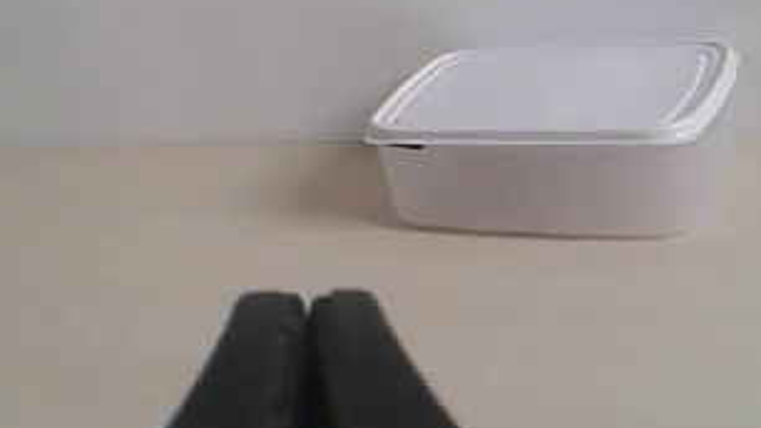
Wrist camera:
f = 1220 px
Operator: Give me the range from the camera to the container. Measure in millimeters. A rough figure will do. Answer in a sentence.
Robot: The photo places the container at a depth of 643 millimetres.
Operator: Measure longest side of the container. Measure in millimeters. A rough figure will do. Answer in a sentence.
Robot: Lengthwise, the container comes in at around 189 millimetres.
